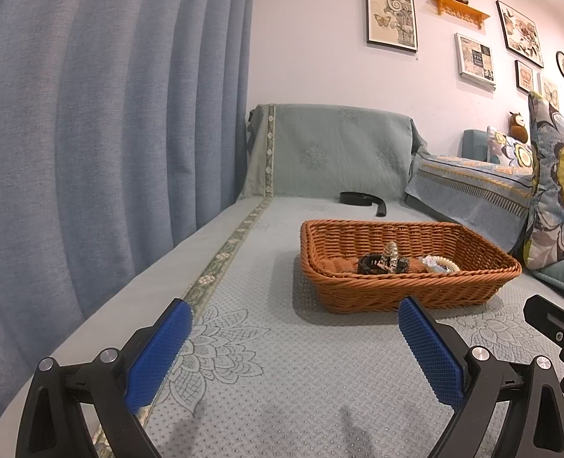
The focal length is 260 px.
Input: Pixel (x=267, y=181): how much farther than pixel (x=386, y=320)? Roughly is fine. Tell me briefly.
Output: 89 cm, approximately.
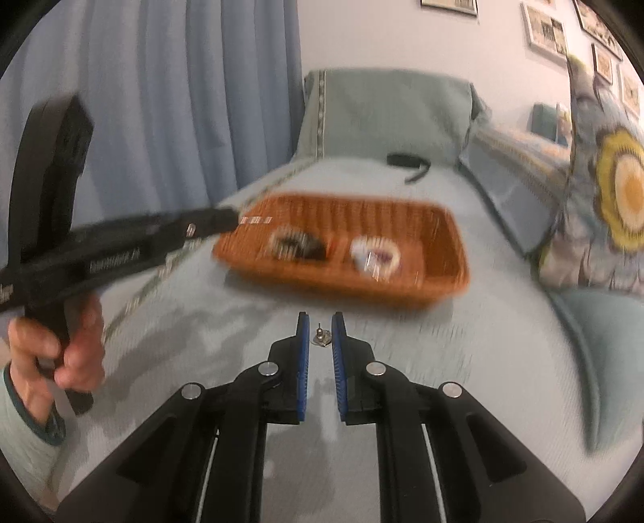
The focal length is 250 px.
Input: Pixel (x=317, y=202): how much farther than pixel (x=291, y=438)? Roughly is fine. Tell me briefly.
Output: 23 cm, approximately.
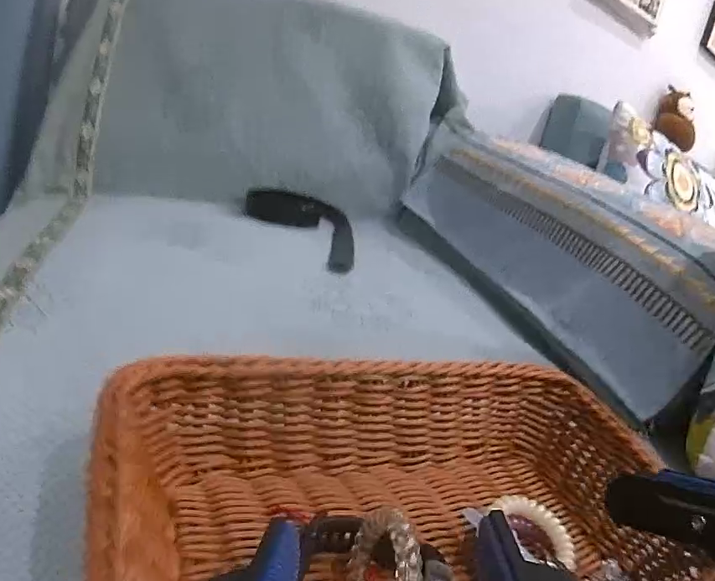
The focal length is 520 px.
Input: Pixel (x=643, y=272): how much farther than pixel (x=23, y=386)? Roughly is fine. Tell me briefly.
Output: 24 cm, approximately.
